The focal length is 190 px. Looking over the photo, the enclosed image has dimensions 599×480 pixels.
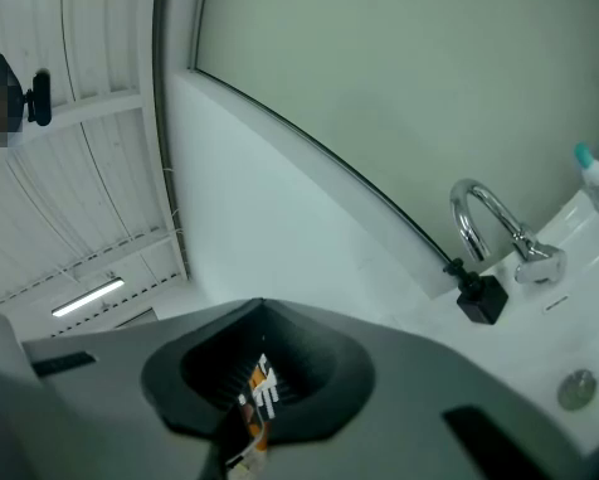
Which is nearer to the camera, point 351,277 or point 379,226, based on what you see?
point 379,226

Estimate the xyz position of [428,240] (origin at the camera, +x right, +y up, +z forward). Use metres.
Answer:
(0.415, -0.011, 0.572)

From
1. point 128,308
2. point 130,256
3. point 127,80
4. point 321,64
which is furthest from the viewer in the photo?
point 128,308

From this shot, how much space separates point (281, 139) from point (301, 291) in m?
0.659

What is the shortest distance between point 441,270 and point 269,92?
916 millimetres

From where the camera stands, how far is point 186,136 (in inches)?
38.97

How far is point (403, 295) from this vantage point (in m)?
0.519

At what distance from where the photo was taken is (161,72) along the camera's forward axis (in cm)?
82.8

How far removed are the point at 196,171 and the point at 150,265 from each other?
2.720m

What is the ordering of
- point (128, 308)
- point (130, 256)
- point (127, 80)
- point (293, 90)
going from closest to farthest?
point (293, 90), point (127, 80), point (130, 256), point (128, 308)

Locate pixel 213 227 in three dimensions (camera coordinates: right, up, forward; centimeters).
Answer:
(-65.6, 8.4, 135.8)

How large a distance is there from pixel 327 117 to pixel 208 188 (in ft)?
2.863

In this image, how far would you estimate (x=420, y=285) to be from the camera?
1.563ft

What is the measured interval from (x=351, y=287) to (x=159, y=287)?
14.632 feet

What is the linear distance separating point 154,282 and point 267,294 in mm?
3654

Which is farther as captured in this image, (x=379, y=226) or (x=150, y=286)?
(x=150, y=286)

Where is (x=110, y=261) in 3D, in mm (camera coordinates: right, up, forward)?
(-2450, -395, 1808)

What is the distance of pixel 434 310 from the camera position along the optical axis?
0.462 m

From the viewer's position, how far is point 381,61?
377 mm

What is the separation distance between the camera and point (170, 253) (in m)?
2.969

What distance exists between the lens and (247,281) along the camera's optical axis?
1.354 m

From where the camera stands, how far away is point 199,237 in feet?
5.914

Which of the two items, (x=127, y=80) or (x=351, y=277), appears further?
(x=127, y=80)
